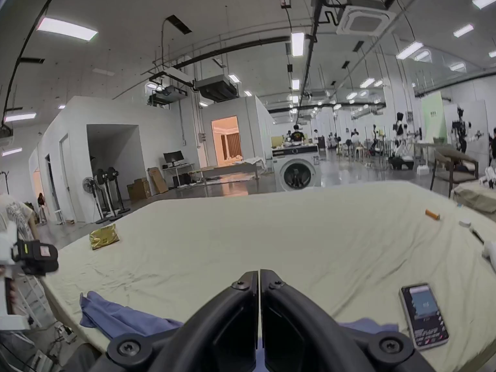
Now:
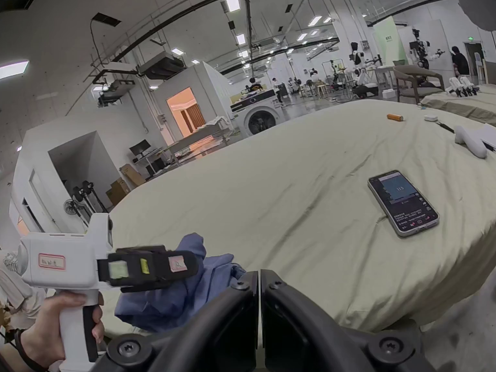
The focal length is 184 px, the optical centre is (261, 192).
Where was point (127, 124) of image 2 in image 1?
[168, 130]
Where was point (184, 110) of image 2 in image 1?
[224, 136]
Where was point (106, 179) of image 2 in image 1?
[132, 173]
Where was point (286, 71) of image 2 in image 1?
[329, 125]
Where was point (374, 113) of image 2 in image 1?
[413, 204]
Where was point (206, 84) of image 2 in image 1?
[252, 117]
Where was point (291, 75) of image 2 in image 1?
[332, 130]
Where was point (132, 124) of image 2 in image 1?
[173, 132]
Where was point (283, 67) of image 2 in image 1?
[327, 120]
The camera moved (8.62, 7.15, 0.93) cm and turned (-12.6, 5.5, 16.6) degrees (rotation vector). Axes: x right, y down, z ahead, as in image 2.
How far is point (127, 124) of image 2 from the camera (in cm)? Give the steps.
Match in image 1: (168, 130)
Lens distortion: too large to triangulate
Estimated depth ≈ 525.7 cm
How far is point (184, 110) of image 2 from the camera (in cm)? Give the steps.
Match in image 1: (224, 136)
Lens distortion: too large to triangulate
Estimated depth ≈ 669.1 cm
